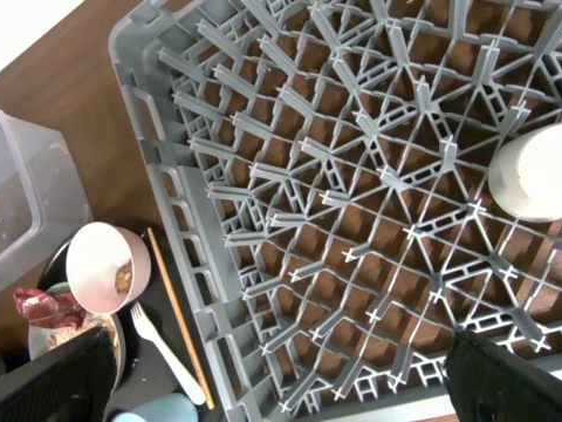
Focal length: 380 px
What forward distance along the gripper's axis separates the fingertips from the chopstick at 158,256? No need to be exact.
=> 14 in
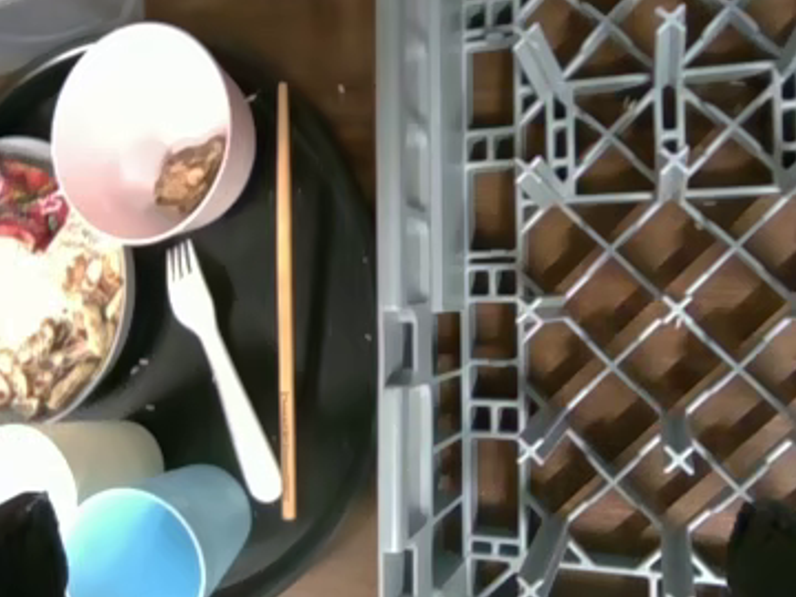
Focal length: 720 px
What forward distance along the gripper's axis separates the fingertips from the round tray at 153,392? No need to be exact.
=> 12 in
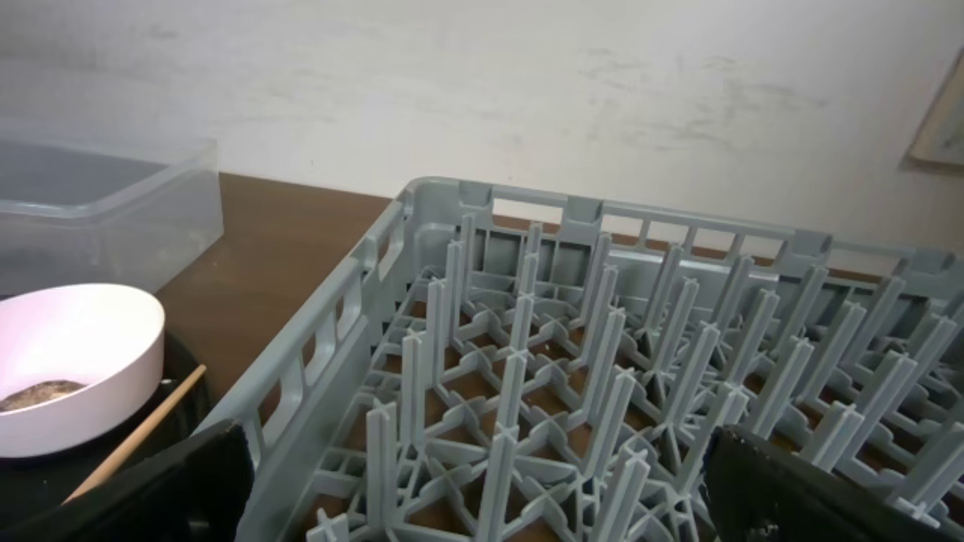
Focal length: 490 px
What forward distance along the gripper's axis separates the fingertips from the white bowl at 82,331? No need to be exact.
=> 8 in
